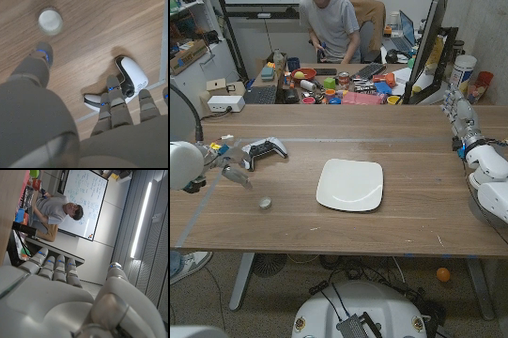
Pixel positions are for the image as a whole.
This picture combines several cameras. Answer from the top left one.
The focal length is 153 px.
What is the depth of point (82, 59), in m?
0.339
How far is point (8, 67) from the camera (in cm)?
30.8
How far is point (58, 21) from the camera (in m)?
0.252
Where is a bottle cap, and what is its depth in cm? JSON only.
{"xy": [49, 21], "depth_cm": 25.1}
